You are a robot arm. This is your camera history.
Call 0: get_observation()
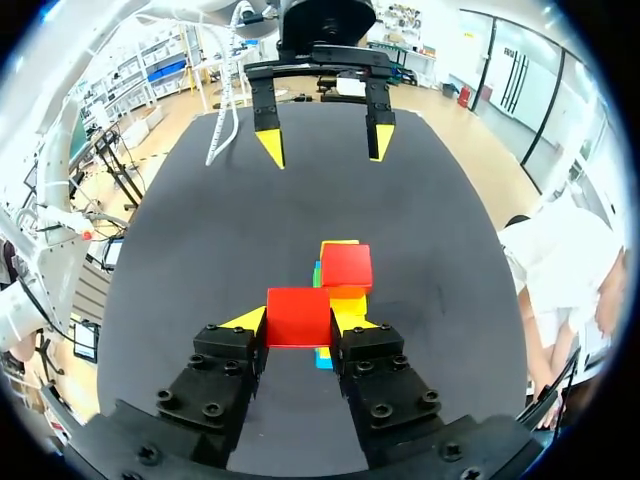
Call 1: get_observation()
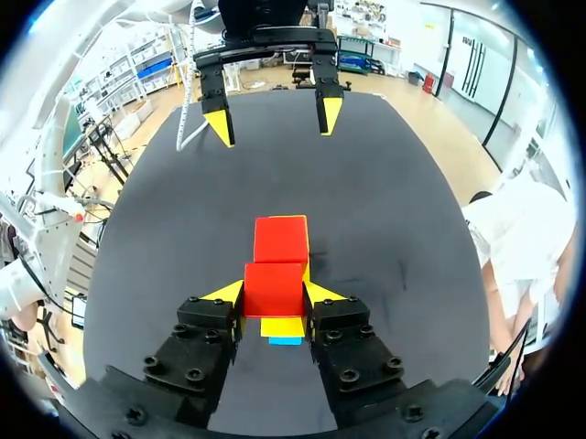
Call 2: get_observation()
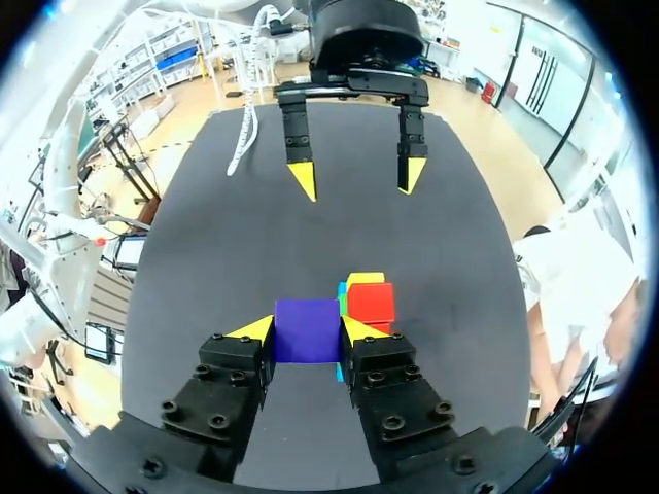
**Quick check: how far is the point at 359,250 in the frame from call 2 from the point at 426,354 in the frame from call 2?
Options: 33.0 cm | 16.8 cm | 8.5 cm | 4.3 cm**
16.8 cm

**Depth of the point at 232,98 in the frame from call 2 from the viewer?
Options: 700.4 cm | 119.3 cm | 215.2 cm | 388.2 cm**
215.2 cm

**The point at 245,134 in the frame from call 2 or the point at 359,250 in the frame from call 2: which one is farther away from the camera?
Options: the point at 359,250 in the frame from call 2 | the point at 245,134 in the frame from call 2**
the point at 359,250 in the frame from call 2

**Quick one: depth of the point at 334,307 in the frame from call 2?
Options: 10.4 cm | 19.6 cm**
10.4 cm

